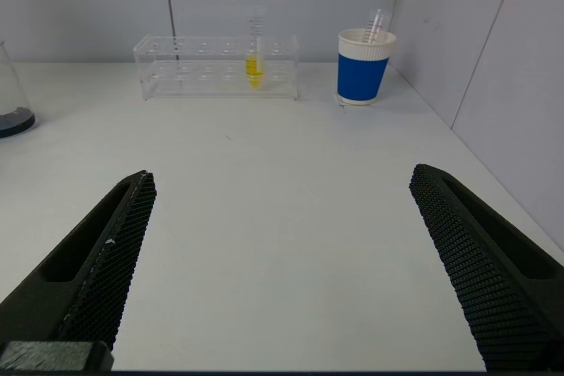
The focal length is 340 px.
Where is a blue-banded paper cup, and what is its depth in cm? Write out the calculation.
Position in the image: (364, 56)
Endpoints: (365, 104), (367, 42)
Apparent size = sqrt((367 - 365)**2 + (104 - 42)**2) = 62 px
Physical size ~ 8.8 cm
Depth = focal length * physical size / apparent size = 340 * 8.8 / 62 = 48.3 cm
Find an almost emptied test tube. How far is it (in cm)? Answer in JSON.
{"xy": [253, 68], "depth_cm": 50.0}
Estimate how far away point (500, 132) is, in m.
0.354
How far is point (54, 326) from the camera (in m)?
0.066
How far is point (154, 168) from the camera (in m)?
0.376
